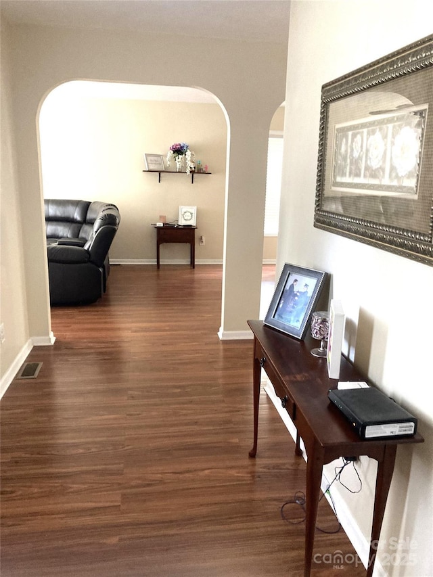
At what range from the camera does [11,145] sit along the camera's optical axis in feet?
11.0

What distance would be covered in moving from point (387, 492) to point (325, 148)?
1.44 meters

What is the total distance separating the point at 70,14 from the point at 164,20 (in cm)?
65

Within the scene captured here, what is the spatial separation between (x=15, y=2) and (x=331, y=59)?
2204 mm

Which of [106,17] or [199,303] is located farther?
[199,303]

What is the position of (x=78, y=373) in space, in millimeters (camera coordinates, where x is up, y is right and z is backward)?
(-632, -1020, -3346)

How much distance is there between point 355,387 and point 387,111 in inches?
37.9

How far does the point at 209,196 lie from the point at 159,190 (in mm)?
812

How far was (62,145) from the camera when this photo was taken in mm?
6828

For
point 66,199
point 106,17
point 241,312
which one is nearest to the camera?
point 106,17

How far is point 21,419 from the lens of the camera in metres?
2.72

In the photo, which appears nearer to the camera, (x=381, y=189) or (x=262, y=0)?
(x=381, y=189)

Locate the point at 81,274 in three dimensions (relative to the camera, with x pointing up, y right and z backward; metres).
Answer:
(0.15, -1.48, -4.96)

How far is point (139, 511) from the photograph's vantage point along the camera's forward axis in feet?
6.60

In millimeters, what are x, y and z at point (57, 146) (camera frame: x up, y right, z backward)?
(2145, -2396, -6816)

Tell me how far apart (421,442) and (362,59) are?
4.60 feet

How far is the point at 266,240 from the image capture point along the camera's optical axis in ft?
25.2

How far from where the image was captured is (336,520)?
1982 millimetres

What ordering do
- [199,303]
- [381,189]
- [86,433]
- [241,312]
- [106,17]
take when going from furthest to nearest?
1. [199,303]
2. [241,312]
3. [106,17]
4. [86,433]
5. [381,189]

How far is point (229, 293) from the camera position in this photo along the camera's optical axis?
404 centimetres

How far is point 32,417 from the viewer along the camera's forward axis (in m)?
2.75

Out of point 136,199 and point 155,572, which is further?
point 136,199

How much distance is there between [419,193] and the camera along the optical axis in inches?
54.1
